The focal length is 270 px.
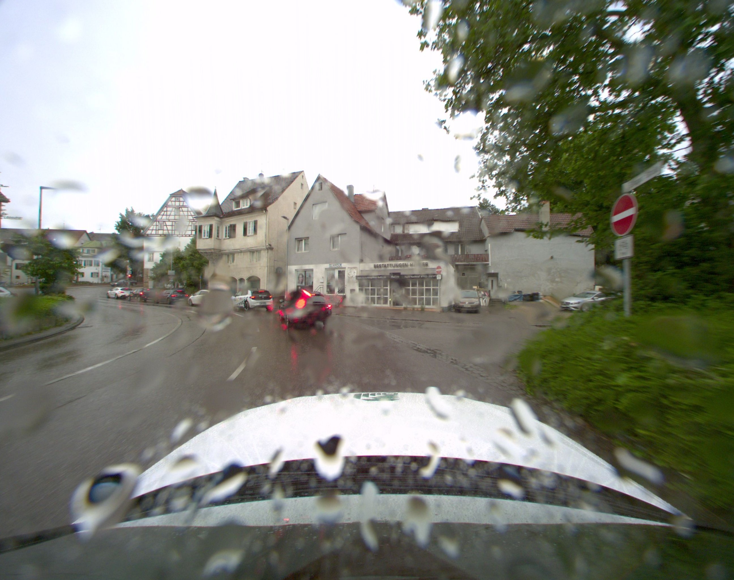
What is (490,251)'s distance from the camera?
1138 inches

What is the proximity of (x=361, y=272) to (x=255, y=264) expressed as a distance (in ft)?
40.1

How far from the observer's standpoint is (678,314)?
132 inches

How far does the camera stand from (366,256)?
24324 mm

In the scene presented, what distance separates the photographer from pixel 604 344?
10.1ft

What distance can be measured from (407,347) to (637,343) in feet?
16.8

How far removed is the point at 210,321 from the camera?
1393 centimetres

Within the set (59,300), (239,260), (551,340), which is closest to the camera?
(551,340)

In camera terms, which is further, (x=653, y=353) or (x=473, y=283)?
(x=473, y=283)

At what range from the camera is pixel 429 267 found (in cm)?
2053

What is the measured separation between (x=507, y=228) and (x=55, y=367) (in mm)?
30860

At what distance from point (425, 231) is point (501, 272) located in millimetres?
9378

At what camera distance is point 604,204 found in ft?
23.8

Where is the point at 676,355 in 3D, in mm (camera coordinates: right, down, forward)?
(2638, 572, 2377)

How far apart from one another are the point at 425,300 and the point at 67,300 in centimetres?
2082

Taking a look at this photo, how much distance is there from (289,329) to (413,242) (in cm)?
2243

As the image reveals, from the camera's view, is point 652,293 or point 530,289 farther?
point 530,289

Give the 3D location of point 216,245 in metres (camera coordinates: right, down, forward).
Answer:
(-16.88, -4.60, 29.71)

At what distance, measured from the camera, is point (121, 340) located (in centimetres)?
897

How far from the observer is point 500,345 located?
319 inches

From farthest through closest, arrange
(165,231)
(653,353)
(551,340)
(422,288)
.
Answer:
(165,231)
(422,288)
(551,340)
(653,353)

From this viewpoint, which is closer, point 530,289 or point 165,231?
point 530,289

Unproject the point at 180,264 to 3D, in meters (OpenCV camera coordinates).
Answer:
(-26.85, -3.32, 38.50)
